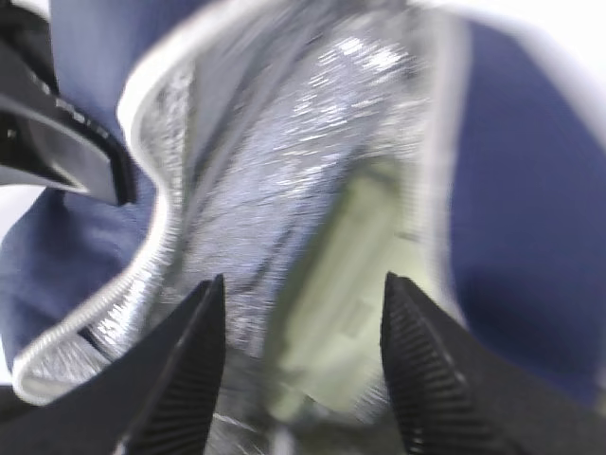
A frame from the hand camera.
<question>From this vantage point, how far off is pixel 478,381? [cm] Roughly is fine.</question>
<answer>7 centimetres</answer>
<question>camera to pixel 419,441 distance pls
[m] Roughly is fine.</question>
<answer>0.09 metres</answer>
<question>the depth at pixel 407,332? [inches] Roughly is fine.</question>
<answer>4 inches</answer>
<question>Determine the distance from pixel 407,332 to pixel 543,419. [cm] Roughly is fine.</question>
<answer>4 centimetres</answer>
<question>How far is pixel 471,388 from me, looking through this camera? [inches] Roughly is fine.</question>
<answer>3 inches</answer>
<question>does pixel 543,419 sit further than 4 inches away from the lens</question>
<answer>No</answer>
